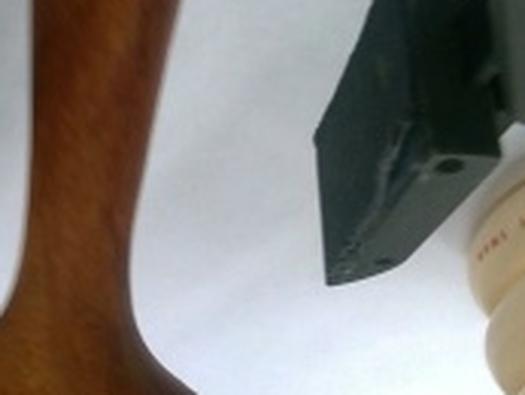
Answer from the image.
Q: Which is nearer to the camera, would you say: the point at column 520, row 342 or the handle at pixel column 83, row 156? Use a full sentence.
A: Between the point at column 520, row 342 and the handle at pixel column 83, row 156, the one closer to the camera is the handle at pixel column 83, row 156.
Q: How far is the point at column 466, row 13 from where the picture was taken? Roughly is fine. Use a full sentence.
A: The z-distance from the camera to the point at column 466, row 13 is 8 centimetres.
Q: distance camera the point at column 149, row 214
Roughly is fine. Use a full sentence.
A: The point at column 149, row 214 lies at roughly 26 centimetres from the camera.
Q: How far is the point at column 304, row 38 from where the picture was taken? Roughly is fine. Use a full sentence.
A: The point at column 304, row 38 is at a depth of 20 centimetres.
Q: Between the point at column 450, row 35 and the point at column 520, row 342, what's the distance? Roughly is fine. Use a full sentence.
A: The actual distance between the point at column 450, row 35 and the point at column 520, row 342 is close to 17 centimetres.
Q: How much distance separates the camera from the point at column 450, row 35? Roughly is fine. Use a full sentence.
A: From where the picture was taken, the point at column 450, row 35 is about 8 centimetres away.
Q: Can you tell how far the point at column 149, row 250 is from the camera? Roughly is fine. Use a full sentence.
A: Relative to the camera, the point at column 149, row 250 sits at a depth of 28 centimetres.
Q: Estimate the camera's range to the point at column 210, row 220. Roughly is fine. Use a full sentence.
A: Looking through the camera, the point at column 210, row 220 is about 26 centimetres away.
